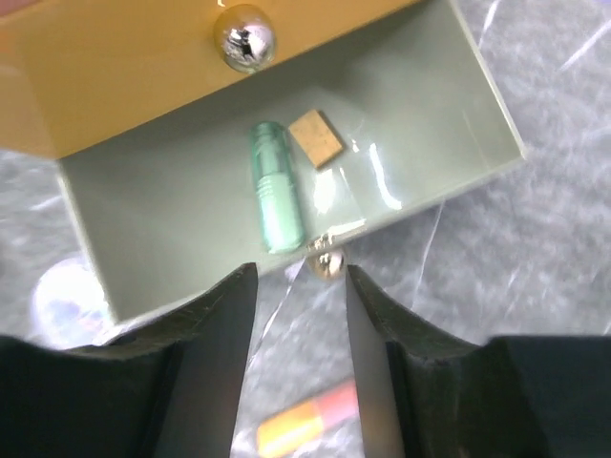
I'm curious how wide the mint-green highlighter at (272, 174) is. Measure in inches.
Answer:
1
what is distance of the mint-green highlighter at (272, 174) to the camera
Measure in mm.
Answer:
243
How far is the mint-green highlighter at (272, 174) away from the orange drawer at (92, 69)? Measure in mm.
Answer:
126
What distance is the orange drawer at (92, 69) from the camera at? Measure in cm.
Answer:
13
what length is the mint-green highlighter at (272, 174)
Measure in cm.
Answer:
9
